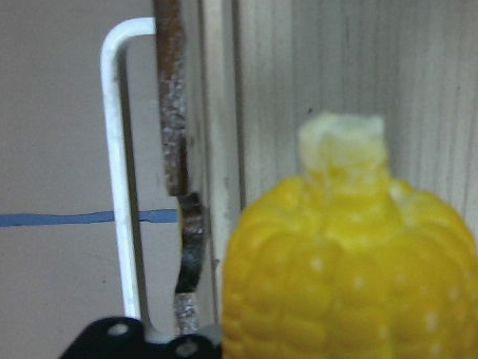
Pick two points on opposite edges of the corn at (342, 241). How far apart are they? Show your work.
Actual size ≈ 5.8 cm
Edges: (230, 241), (474, 241)
Apparent size = 474 - 230 = 244 px
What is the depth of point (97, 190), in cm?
37.3
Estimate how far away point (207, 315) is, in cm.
19.8
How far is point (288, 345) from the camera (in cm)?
9.9
